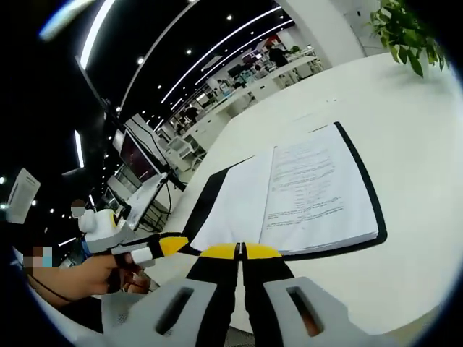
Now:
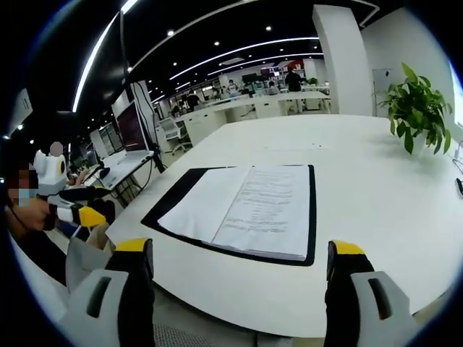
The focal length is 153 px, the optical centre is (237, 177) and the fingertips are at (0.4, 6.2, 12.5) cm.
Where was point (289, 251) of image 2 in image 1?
[358, 232]
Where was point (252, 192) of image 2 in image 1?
[285, 175]
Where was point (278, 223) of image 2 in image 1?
[331, 201]
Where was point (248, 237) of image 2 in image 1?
[300, 231]
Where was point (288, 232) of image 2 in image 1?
[347, 207]
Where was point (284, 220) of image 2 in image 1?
[336, 194]
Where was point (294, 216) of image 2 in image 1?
[346, 184]
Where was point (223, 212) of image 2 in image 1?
[260, 210]
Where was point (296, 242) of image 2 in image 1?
[362, 216]
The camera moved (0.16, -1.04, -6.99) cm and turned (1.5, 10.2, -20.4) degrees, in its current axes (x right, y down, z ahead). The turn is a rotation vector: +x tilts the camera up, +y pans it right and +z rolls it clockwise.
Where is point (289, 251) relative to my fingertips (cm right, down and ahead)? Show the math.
Match in image 1: (358, 232)
Lens distortion: too large to triangulate
Depth by eye: about 22.5 cm
Right of the camera: about 8.8 cm
Down from the camera: about 12.5 cm
Offset = (right, down, depth) - fingertips = (8.8, 12.5, 22.5) - (0.4, 6.2, 12.5) = (8.4, 6.3, 10.0) cm
Between the fingers? no
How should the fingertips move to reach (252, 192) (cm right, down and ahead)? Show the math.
Match in image 1: (285, 175)
Lens distortion: small
Without the rotation = (285, 175) rotated by (-1.5, -10.2, 20.4) degrees = (254, 190)
Disparity in x = 254 - 252 = 2 px, too small to triangulate
Depth by eye: about 39.1 cm
Right of the camera = (x - centre x) * depth / focal length = (252 - 237) * 39.1 / 153 = 3.8 cm
Down from the camera = (y - centre y) * depth / focal length = (192 - 177) * 39.1 / 153 = 3.8 cm
Offset = (right, down, depth) - fingertips = (3.8, 3.8, 39.1) - (0.4, 6.2, 12.5) = (3.4, -2.4, 26.6) cm
Between the fingers? no
